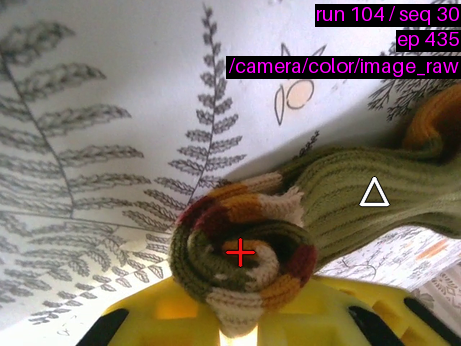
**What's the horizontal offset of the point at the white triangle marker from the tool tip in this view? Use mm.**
It's 41 millimetres right.

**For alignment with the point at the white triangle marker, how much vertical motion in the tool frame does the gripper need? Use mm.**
Shift 31 millimetres up to line up.

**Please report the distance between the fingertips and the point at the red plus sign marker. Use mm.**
29 millimetres, roughly.

